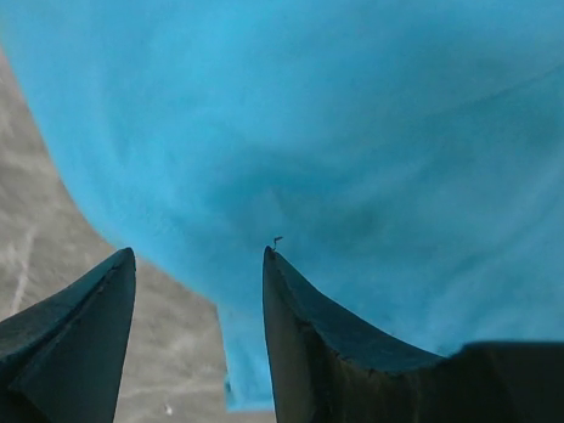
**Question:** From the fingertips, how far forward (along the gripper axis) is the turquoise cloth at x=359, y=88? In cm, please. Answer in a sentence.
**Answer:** Along where the gripper points, the separation between its tips and the turquoise cloth at x=359, y=88 is 5.7 cm.

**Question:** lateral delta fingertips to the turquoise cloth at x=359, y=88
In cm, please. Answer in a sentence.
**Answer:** The left-right offset of the turquoise cloth at x=359, y=88 with respect to the end effector is 5.6 cm to the right.

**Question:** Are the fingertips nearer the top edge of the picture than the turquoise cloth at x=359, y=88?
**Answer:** No.

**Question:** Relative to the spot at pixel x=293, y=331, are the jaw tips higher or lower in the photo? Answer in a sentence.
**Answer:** In the photo, the jaw tips appear higher than the spot at pixel x=293, y=331.

